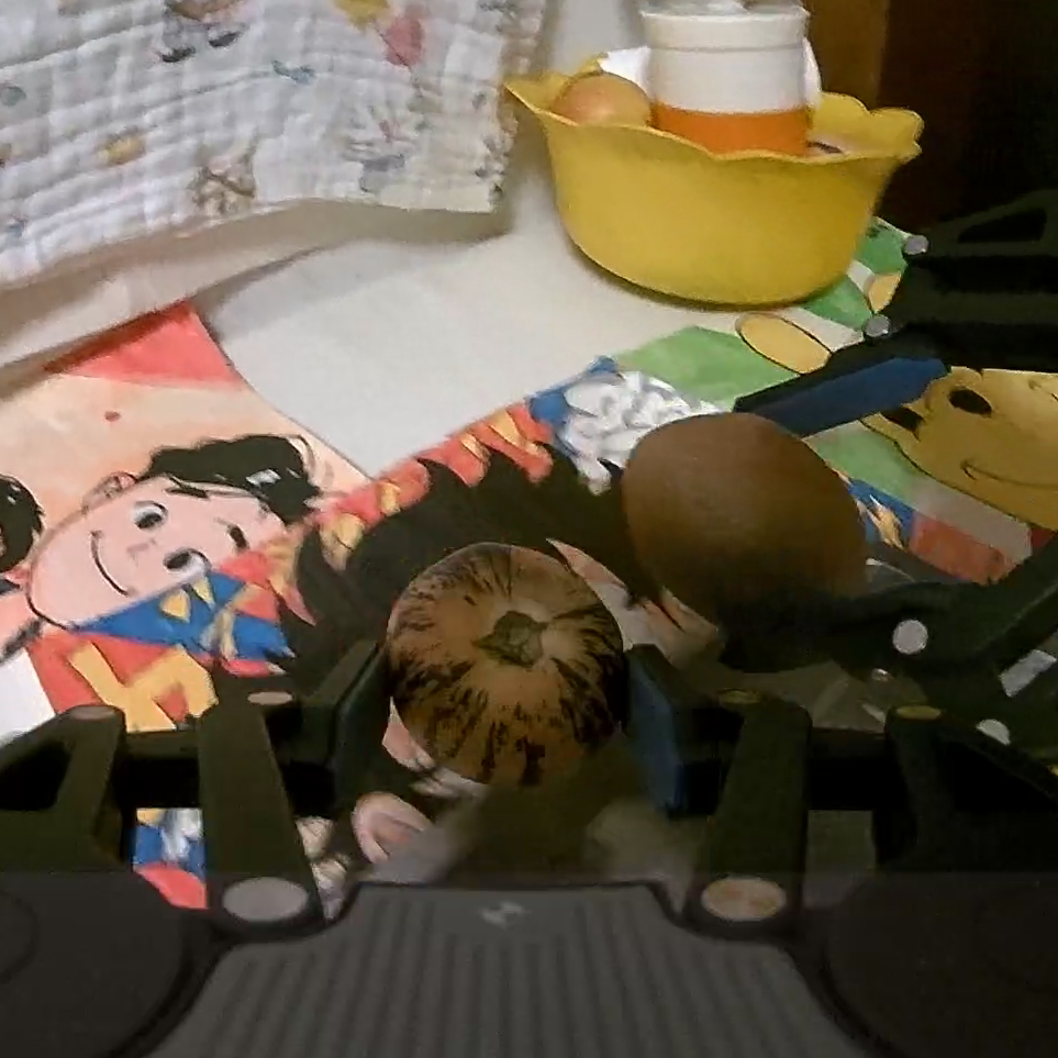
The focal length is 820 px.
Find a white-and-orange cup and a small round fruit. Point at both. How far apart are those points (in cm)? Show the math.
White-and-orange cup: pixel (731, 73), depth ≈ 33.9 cm
Small round fruit: pixel (505, 653), depth ≈ 15.4 cm
Difference in the image plane ≈ 24.3 cm
Depth difference = 33.9 - 15.4 = 18.5 cm
Straight-line distance = sqrt(difference in the image plane^2 + depth difference^2) = sqrt(24.3^2 + 18.5^2) = 30.5 cm
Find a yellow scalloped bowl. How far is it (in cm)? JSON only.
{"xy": [749, 231], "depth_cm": 35.2}
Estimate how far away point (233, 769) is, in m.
0.09
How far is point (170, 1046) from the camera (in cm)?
3.8
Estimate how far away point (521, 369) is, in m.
0.36
